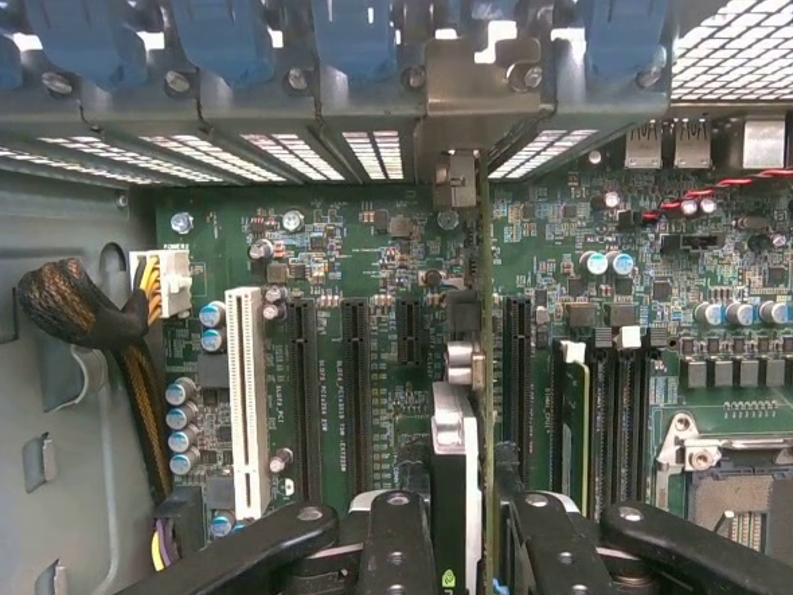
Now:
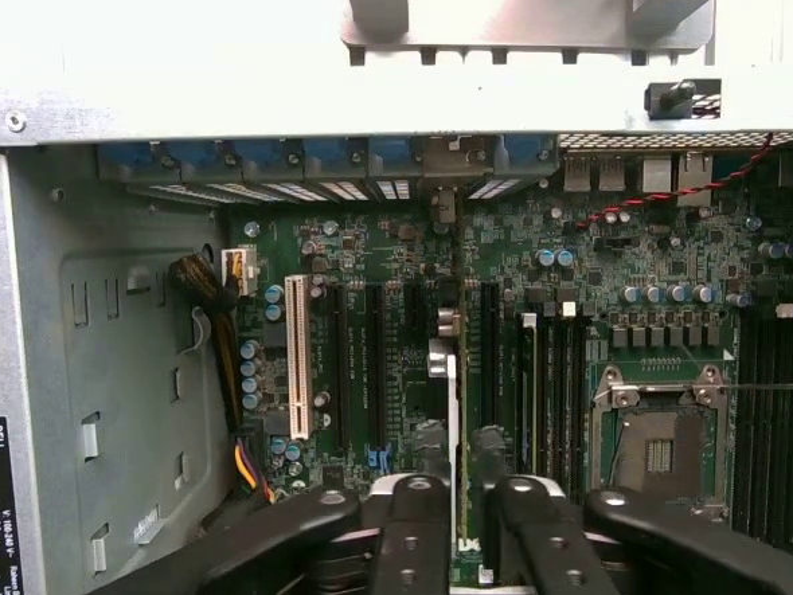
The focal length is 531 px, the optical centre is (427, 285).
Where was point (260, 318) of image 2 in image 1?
[195, 347]
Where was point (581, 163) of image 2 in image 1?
[649, 127]
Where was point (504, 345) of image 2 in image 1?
[536, 385]
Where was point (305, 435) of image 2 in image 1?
[257, 511]
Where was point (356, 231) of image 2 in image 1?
[329, 226]
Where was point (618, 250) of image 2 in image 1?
[696, 252]
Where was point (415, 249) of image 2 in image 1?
[412, 250]
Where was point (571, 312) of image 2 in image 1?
[635, 340]
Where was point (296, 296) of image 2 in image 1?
[241, 317]
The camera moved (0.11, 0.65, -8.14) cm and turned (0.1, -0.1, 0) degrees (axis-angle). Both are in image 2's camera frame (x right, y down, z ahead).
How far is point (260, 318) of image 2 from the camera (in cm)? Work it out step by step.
In image 1: (195, 347)
Lens distortion: small
Corrected for the turn = (195, 347) rotated by (-0.1, 0.1, 0) degrees = (196, 348)
Disparity in x = 196 − 260 = -64 px
Pixels from centre = 196 − 427 = -231 px
Depth = (focal length × move right − pixels from centre × move ahead) ÷ disparity = (531 × 0.11 − (-231) × (-8.14)) ÷ (-64) = (58.41 − 1880.34) ÷ (-64) = -1821.93 ÷ (-64) = 28.5 cm
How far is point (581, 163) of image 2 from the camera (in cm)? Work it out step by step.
In image 1: (649, 127)
Lens distortion: small
Corrected for the turn = (649, 127) rotated by (-0.1, 0.1, 0) degrees = (650, 128)
Disparity in x = 650 − 581 = 69 px
Pixels from centre = 650 − 427 = 223 px
Depth = (focal length × move right − pixels from centre × move ahead) ÷ disparity = (531 × 0.11 − 223 × (-8.14)) ÷ 69 = (58.41 − (-1815.22)) ÷ 69 = 1873.63 ÷ 69 = 27.2 cm
